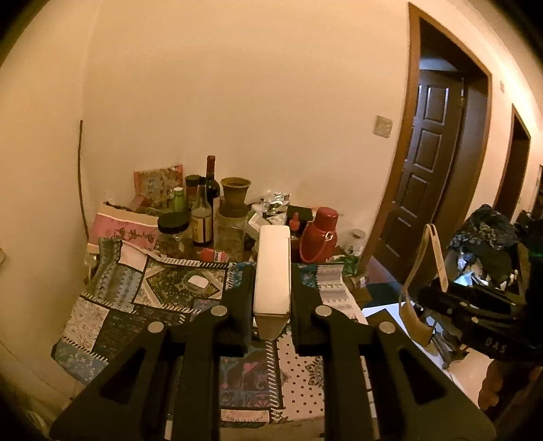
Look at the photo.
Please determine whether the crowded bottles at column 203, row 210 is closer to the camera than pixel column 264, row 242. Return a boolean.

False

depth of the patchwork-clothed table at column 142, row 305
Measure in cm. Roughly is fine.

About 42 centimeters

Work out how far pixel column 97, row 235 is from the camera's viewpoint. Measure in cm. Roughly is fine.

About 50 centimeters

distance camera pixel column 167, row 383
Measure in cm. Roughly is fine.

About 4 centimeters

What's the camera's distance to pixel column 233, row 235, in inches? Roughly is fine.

About 24 inches

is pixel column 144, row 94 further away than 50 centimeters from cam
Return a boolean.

True

